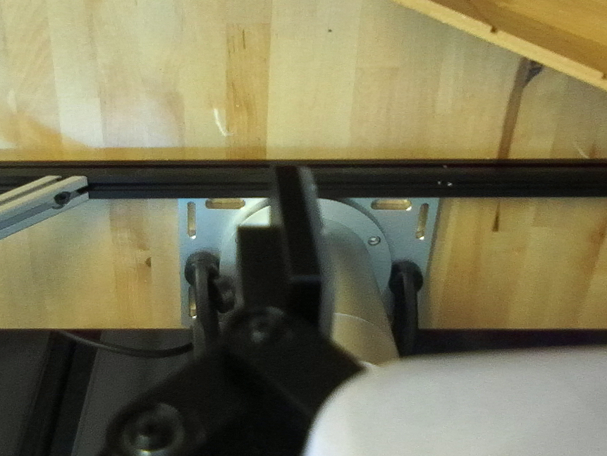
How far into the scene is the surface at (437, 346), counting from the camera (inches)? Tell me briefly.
The surface at (437, 346) sits 24.8 inches from the camera.
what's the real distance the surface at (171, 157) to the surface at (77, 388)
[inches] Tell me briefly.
Straight-line distance, the surface at (171, 157) to the surface at (77, 388): 24.6 inches.
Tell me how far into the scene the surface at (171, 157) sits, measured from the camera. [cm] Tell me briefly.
The surface at (171, 157) appears at a camera distance of 50.7 centimeters.
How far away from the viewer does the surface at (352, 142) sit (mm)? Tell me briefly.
The depth of the surface at (352, 142) is 515 millimeters.
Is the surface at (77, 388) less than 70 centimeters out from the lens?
no
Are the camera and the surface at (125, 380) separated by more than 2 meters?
no
